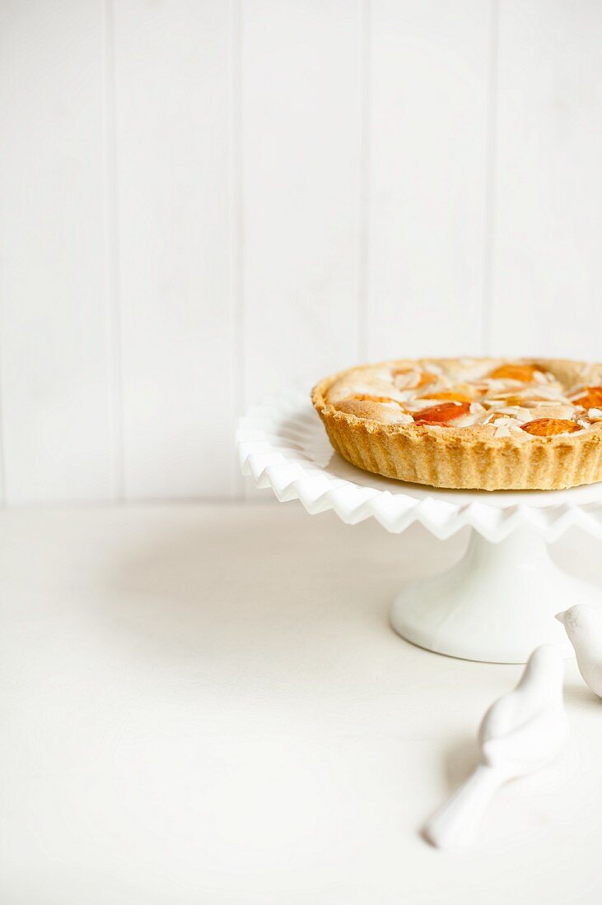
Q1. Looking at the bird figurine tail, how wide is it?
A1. 0.8 in

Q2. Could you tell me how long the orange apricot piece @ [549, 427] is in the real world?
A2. 1.3 in

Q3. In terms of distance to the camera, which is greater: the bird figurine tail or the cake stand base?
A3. The cake stand base

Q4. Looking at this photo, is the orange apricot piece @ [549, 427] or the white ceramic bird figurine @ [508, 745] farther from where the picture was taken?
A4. The orange apricot piece

